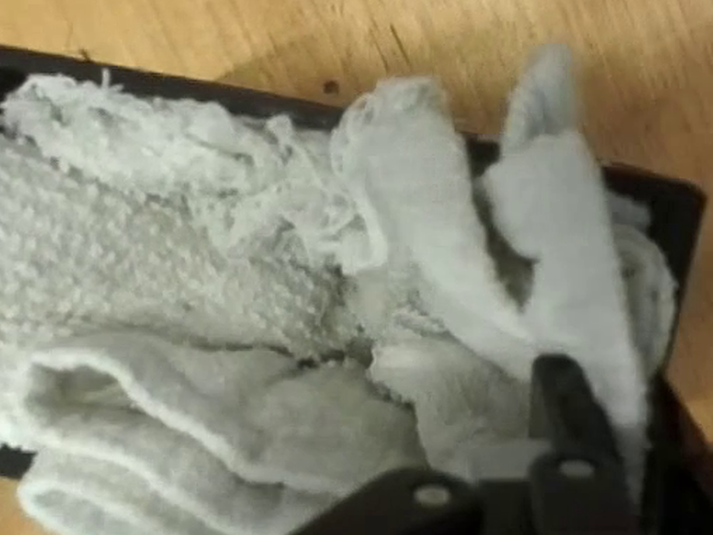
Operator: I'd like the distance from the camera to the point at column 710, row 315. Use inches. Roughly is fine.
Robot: 12 in
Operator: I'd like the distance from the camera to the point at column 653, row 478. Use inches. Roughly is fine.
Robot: 6 in
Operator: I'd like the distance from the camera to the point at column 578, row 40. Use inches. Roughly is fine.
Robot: 12 in
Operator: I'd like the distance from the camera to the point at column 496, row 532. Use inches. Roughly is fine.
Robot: 5 in
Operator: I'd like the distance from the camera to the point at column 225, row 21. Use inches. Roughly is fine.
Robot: 12 in
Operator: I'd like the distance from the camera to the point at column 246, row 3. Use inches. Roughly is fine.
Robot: 12 in
